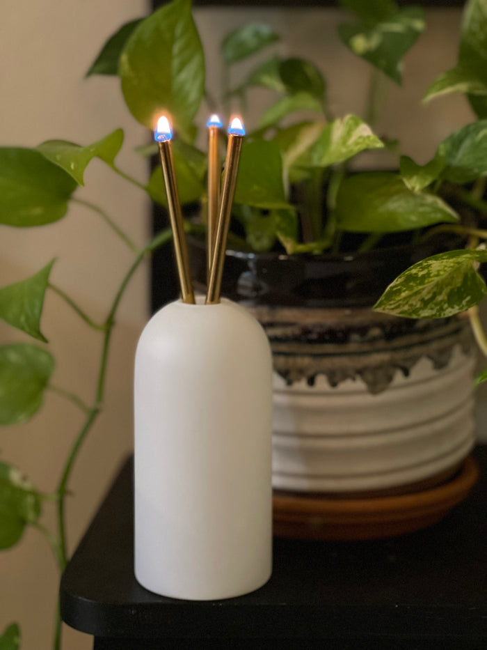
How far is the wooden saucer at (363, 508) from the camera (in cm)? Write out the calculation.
Opposite edges: (273, 521), (475, 483)
Physical span ≈ 11.3 cm
Span in pixels = √((475 − 273)² + (521 − 483)²) = 206 px
Focal length ≈ 1580 px
Distance = focal length × physical span ÷ span in pixels = 1580 × 11.3 ÷ 206 = 86.7 cm
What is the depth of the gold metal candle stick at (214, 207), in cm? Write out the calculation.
Opposite edges: (210, 116), (210, 273)
Physical span ≈ 8.2 cm
Span in pixels = 273 − 116 = 157 px
Distance = focal length × physical span ÷ span in pixels = 1580 × 8.2 ÷ 157 = 82.5 cm
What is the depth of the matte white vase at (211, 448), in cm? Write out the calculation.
Opposite edges: (202, 298), (200, 601)
Physical span ≈ 15.1 cm
Span in pixels = √((202 − 200)² + (601 − 298)²) = 303 px
Distance = focal length × physical span ÷ span in pixels = 1580 × 15.1 ÷ 303 = 78.7 cm
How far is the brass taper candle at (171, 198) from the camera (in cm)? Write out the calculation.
Opposite edges: (161, 115), (185, 303)
Physical span ≈ 9.5 cm
Span in pixels = √((185 − 161)² + (303 − 115)²) = 190 px
Distance = focal length × physical span ÷ span in pixels = 1580 × 9.5 ÷ 190 = 79.0 cm
